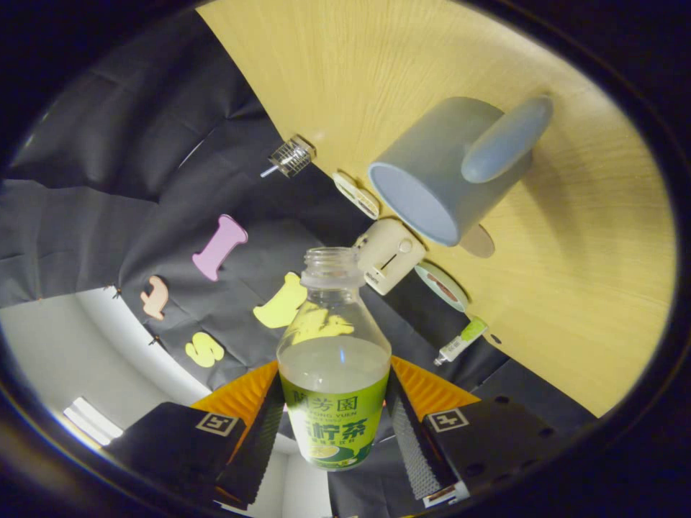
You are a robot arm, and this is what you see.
Input: Please compute the straight-line distance between the spot at (417, 417) and the uncapped bottle @ (334, 374). Answer in m.
Output: 0.045 metres
Input: Which lies at a shorter distance from the camera: the spot at (217, 193) or the uncapped bottle @ (334, 374)?
Output: The uncapped bottle @ (334, 374) is the nearer one.
Input: What's the z-distance of the spot at (308, 203) from the camera (m)?
Output: It's about 0.800 metres away.
